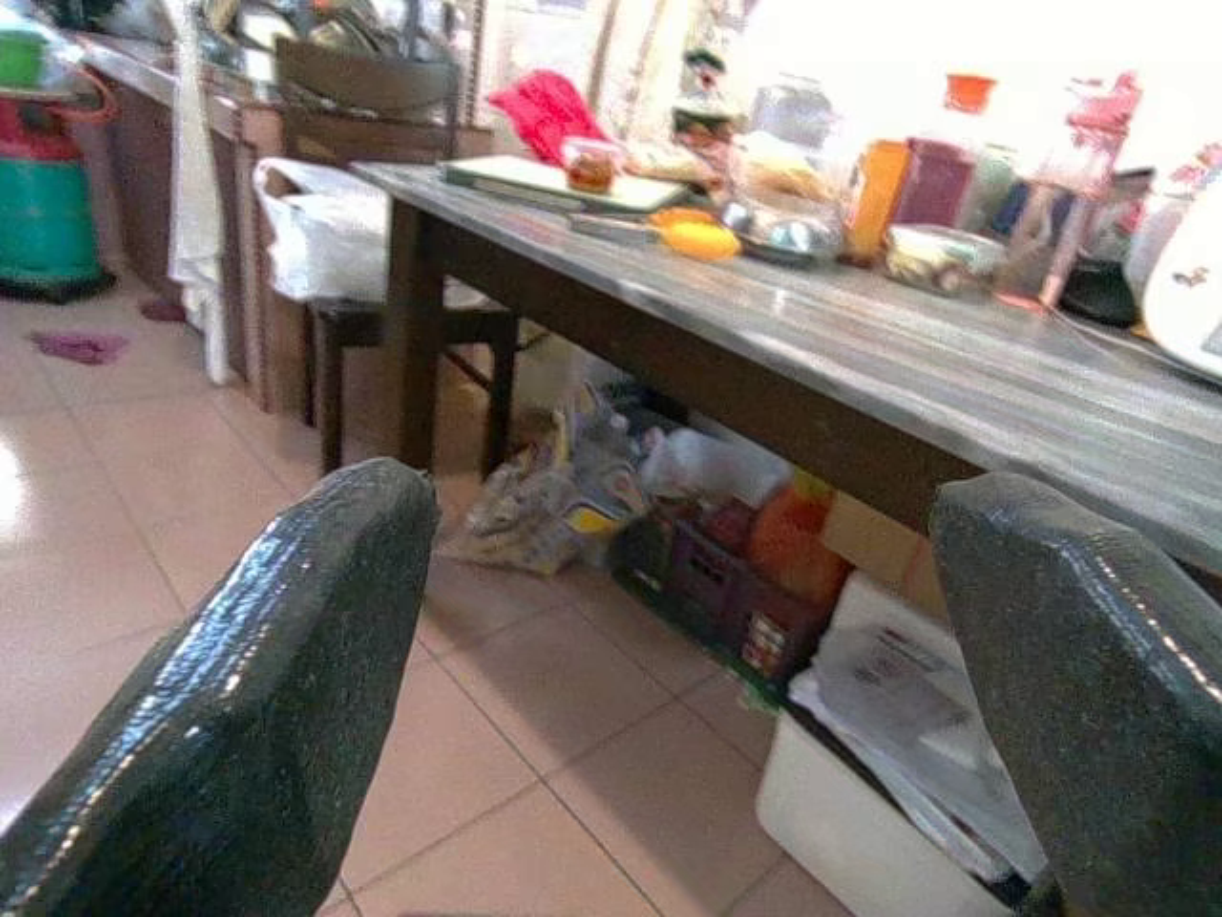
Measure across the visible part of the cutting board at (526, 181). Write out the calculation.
True span ≈ 29.6 cm
Endpoints: (441, 167), (667, 205)
Apparent span = √((667 - 441)² + (205 - 167)²) = 229 px
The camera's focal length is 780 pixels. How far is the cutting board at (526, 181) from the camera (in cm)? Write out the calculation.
Distance from the camera = focal length × true span / apparent span = 780 × 29.6 / 229 = 100.8 cm
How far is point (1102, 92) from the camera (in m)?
0.866
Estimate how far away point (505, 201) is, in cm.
94.9
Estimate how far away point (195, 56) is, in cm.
160.5
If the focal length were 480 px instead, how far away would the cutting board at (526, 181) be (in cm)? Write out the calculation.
Distance from the camera = focal length × true span / apparent span = 480 × 29.6 / 229 = 62.0 cm
